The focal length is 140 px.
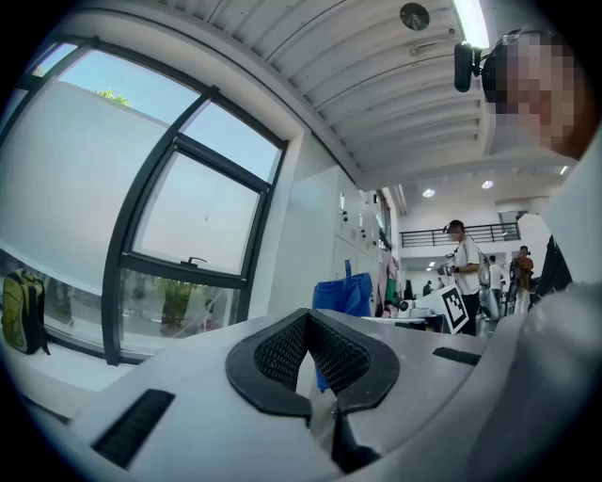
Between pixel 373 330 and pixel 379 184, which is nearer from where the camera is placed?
pixel 373 330

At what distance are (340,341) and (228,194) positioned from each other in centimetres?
119.1

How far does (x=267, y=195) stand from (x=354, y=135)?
4.420 ft

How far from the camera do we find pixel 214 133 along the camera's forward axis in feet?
2.966

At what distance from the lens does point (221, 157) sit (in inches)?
35.99

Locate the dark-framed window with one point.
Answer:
(193, 235)

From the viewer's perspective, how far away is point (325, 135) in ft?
4.586

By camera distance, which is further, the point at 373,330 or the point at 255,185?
the point at 255,185

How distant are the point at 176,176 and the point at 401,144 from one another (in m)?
2.353

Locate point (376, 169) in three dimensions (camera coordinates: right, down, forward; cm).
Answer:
(110.8, -106.3, 189.8)

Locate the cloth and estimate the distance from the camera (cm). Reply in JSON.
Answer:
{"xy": [341, 294], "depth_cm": 16.6}

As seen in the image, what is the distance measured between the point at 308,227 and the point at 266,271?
43.4cm

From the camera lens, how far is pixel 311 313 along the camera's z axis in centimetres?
9.7

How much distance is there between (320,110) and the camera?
49.76 inches

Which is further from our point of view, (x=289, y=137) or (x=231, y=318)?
(x=289, y=137)

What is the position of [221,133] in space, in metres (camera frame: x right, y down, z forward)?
(-0.700, -0.911, 0.946)

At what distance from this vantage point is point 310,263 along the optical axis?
736mm

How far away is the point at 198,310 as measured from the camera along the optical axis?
2.799ft

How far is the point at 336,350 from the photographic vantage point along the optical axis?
2.83 inches
